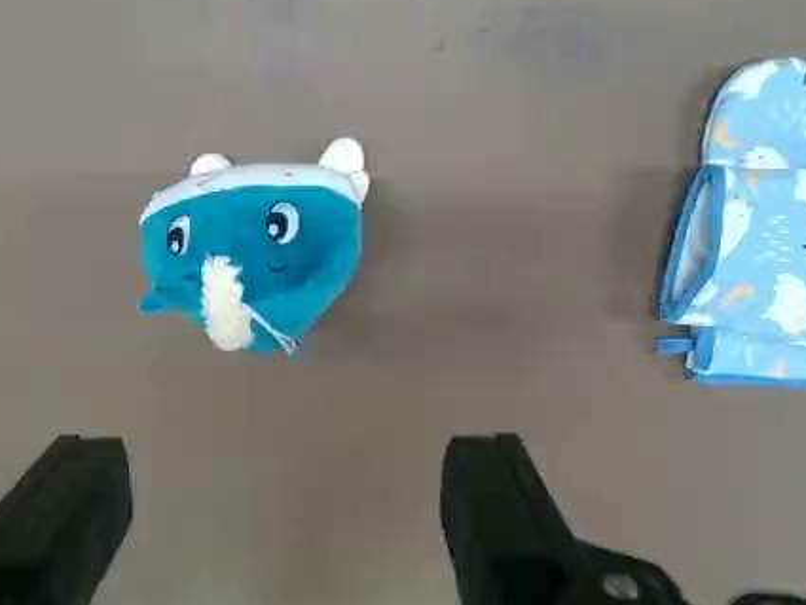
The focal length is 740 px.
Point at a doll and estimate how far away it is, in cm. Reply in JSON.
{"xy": [253, 255], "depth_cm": 41.0}
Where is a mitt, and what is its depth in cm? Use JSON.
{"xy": [797, 245], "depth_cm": 55.9}
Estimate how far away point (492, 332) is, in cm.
61.2
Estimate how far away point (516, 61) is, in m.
0.570
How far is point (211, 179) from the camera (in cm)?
44.2
